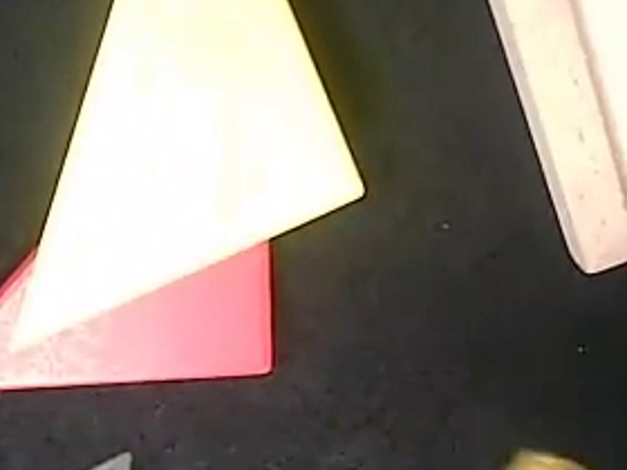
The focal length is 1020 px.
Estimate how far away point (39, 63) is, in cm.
17.1
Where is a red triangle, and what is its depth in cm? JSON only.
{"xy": [207, 327], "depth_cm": 18.8}
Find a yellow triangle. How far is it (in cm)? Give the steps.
Location: (207, 153)
Endpoints: (95, 70), (345, 146)
Size in pixels = √((345 − 95)² + (146 − 70)²) = 261 px
True size ≈ 4.3 cm
Distance from the camera = focal length × true size ÷ size in pixels = 1020 × 4.3 ÷ 261 = 16.8 cm
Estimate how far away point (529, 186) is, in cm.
18.6
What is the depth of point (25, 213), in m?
0.184
